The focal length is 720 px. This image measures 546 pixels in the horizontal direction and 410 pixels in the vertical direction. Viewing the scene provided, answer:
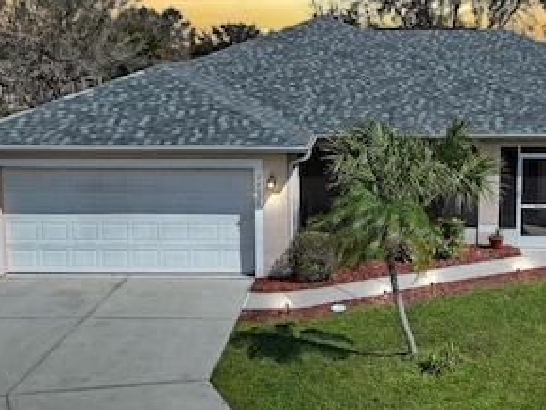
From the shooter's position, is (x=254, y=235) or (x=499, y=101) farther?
(x=499, y=101)

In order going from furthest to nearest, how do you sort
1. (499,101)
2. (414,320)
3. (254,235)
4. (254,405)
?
(499,101)
(254,235)
(414,320)
(254,405)

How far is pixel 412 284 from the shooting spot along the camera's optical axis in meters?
13.6

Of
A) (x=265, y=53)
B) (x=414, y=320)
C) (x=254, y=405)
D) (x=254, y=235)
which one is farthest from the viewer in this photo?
(x=265, y=53)

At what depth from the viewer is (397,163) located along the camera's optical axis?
10.0 meters

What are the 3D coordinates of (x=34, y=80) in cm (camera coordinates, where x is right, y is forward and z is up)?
(-914, 2902, 486)

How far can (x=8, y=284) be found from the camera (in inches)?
576

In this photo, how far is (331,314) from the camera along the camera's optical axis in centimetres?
1224

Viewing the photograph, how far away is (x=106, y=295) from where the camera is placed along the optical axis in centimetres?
1368

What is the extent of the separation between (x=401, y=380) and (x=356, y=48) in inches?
549

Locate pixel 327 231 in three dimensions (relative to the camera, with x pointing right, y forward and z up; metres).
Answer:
(1.13, 14.57, -0.53)

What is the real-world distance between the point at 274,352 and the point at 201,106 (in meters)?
6.63

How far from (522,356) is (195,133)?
24.6 ft

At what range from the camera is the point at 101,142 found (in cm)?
1415

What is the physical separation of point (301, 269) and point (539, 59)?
1154 centimetres

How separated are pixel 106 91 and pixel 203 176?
374 cm

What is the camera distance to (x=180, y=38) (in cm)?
6700

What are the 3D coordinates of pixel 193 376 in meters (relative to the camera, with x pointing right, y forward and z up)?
(-1.03, 9.88, -2.29)

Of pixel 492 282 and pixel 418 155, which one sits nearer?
pixel 418 155

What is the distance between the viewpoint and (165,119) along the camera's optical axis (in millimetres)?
14908

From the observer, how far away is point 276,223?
14.3m

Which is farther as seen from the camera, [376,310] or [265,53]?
[265,53]

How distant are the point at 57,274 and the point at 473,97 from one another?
412 inches
